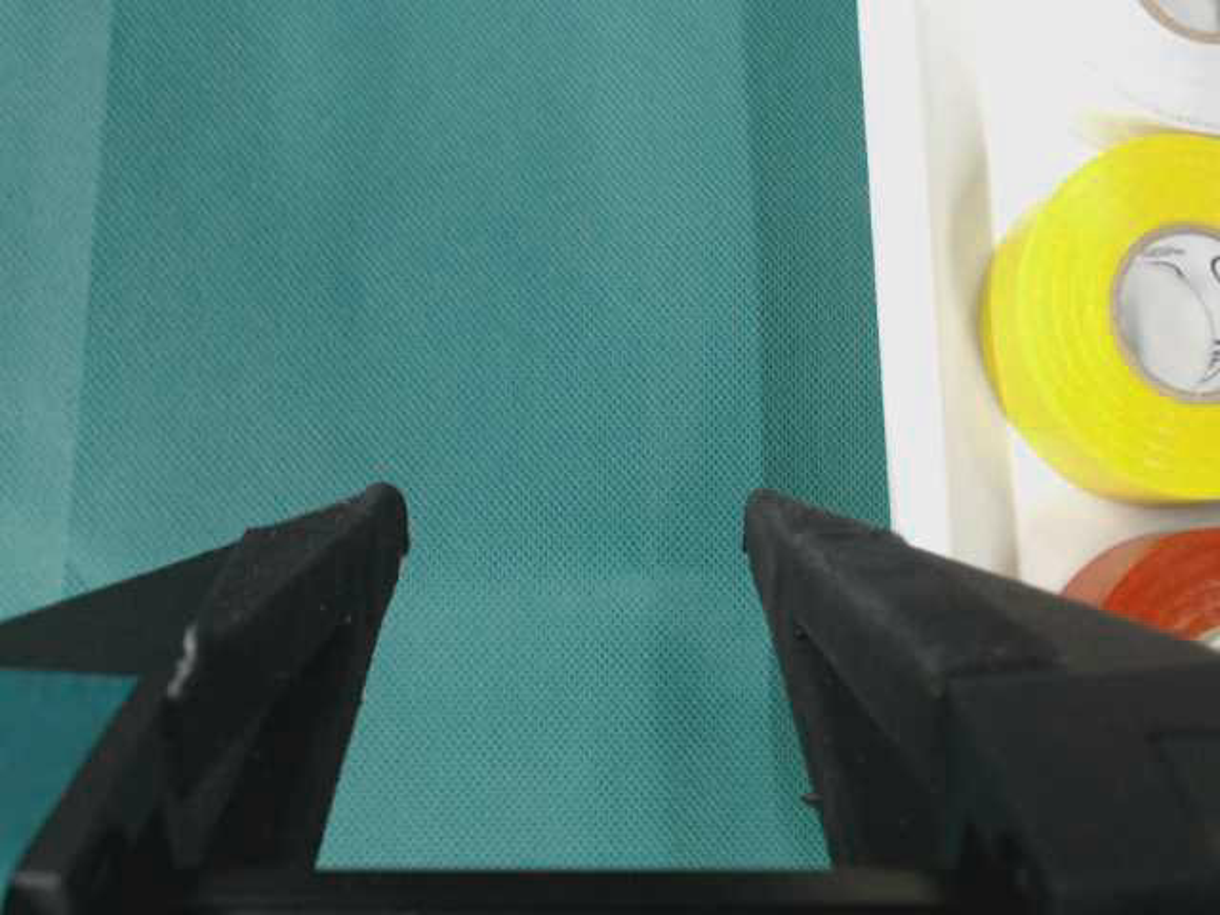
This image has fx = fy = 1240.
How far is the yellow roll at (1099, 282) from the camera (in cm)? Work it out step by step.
Physical size ~ 6.7 cm
Endpoints: (1099, 157), (1099, 492)
Apparent size = 492 - 157 = 335 px
Distance = focal length * physical size / apparent size = 1240 * 6.7 / 335 = 24.8 cm
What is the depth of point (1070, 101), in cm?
25.9
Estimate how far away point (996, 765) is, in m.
0.08
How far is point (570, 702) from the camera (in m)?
0.24
